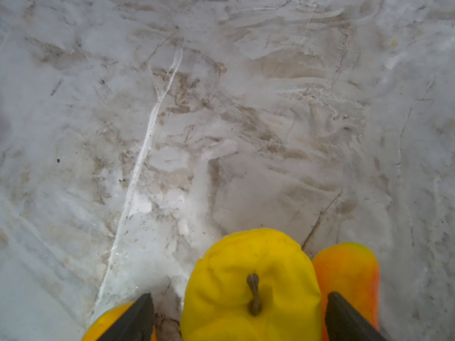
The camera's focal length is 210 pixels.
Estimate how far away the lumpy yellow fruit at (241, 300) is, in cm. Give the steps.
Real span ≈ 5.6 cm
Endpoints: (184, 300), (320, 300)
Apparent span = 320 - 184 = 136 px
Depth = focal length × real span / apparent span = 210 × 5.6 / 136 = 8.6 cm
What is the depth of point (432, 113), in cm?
16.5
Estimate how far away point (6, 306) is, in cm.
14.8
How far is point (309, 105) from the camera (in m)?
0.171
